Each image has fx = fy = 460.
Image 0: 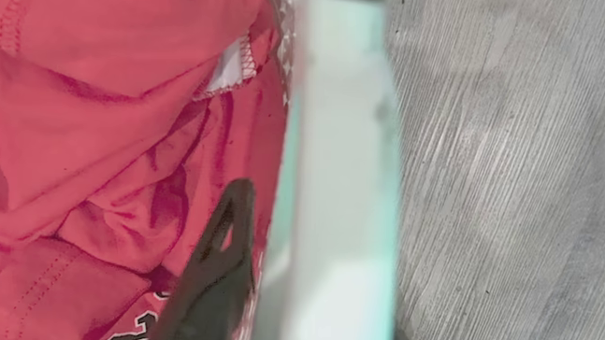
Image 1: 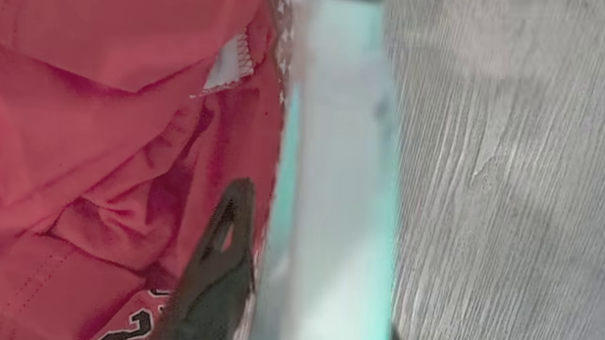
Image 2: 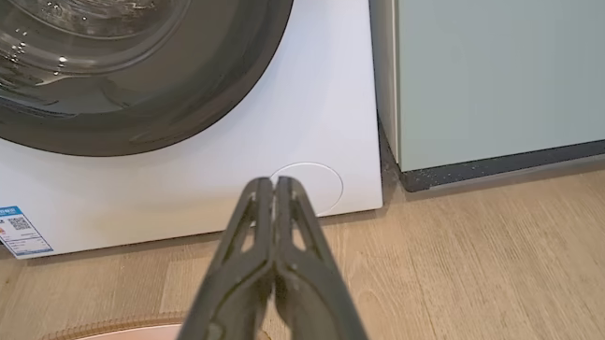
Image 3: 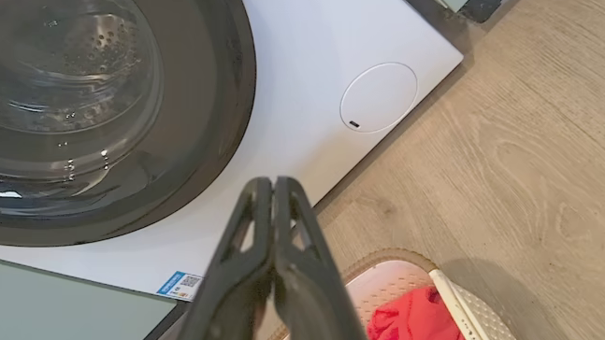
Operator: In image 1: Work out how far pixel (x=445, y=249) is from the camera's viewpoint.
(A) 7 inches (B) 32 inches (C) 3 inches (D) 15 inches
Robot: D
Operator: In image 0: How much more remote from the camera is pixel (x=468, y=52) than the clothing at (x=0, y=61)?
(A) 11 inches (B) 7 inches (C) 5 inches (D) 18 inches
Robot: A
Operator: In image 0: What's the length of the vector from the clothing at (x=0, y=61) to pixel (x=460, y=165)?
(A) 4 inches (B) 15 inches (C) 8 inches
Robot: B
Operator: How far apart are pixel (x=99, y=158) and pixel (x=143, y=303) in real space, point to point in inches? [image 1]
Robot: 3 inches.
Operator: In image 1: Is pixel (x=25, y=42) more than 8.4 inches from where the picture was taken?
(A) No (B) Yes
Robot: A
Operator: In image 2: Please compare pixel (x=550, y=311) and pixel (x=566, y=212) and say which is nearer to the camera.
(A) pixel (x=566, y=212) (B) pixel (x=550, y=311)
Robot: B
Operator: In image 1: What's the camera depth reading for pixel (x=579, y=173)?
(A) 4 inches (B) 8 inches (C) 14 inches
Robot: C
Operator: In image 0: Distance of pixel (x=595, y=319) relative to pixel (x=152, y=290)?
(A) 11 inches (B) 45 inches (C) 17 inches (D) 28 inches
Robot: C
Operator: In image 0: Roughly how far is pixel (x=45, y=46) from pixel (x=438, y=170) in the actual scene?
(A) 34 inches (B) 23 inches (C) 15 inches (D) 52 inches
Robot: C
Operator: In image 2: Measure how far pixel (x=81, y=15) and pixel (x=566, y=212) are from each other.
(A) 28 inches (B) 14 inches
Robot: A
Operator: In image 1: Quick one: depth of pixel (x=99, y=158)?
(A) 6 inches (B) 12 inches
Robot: A
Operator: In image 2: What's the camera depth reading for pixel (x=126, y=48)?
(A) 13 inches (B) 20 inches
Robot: B
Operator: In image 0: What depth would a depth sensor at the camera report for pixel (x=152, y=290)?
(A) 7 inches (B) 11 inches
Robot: A
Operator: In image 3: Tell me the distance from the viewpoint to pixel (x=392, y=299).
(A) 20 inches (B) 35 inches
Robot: A
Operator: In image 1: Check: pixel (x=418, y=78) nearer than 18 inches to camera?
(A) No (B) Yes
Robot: B
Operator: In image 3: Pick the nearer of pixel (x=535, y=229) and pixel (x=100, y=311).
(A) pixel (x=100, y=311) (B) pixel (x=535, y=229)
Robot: B
